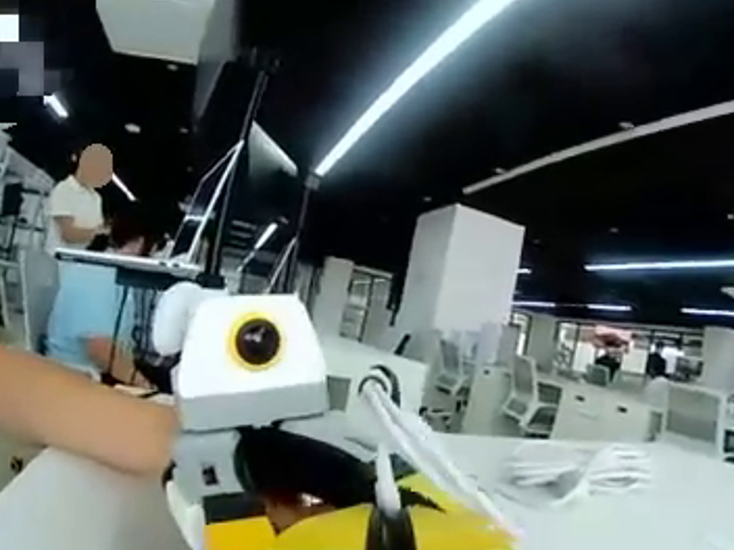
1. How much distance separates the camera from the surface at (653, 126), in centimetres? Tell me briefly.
I'd estimate 261 cm.
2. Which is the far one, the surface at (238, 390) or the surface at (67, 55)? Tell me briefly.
The surface at (67, 55) is farther.
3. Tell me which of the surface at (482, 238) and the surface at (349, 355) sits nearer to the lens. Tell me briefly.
The surface at (349, 355) is in front.
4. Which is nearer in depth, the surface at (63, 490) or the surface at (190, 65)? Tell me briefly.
Looks like the surface at (63, 490).
